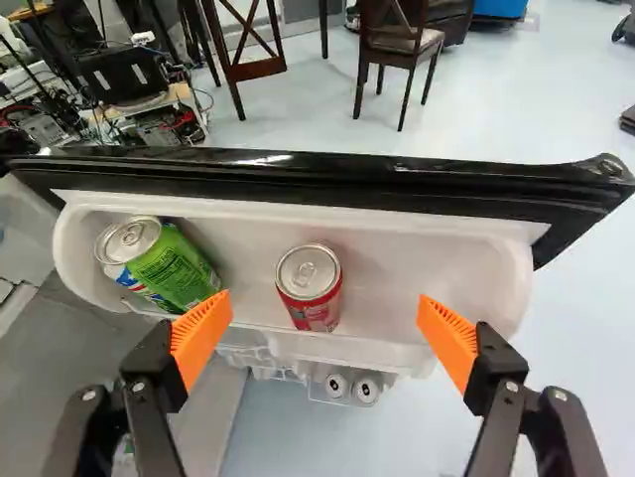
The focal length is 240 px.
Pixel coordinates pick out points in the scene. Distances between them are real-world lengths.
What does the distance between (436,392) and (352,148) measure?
1.37 meters

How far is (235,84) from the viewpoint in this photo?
5.243 ft

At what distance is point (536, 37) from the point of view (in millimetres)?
2652

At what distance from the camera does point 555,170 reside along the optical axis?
149 millimetres

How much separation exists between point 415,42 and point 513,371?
1699mm

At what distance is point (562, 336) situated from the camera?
799mm

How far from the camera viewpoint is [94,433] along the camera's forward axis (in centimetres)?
9.1

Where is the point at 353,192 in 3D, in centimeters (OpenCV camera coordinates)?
(2.0, -4.1, 17.5)

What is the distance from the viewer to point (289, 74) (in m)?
2.24

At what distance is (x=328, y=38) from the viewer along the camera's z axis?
9.301ft

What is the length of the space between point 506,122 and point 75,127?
3045mm

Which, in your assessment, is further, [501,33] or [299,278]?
[501,33]

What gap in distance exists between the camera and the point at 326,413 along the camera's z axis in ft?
2.32

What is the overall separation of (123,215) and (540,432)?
330 millimetres

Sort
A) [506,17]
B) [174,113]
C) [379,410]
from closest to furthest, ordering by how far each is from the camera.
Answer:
[379,410]
[174,113]
[506,17]

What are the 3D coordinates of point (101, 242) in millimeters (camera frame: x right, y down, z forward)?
(-206, -5, 213)

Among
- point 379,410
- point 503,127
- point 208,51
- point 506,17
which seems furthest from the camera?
point 506,17

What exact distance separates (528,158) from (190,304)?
189.7cm

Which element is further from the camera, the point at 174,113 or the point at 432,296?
the point at 174,113

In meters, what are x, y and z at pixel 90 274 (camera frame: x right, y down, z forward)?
(-0.231, 0.026, 0.227)

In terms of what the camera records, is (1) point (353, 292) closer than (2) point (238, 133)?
Yes

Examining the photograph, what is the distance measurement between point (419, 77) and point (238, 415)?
104.70 inches

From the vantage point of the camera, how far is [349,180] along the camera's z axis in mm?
169
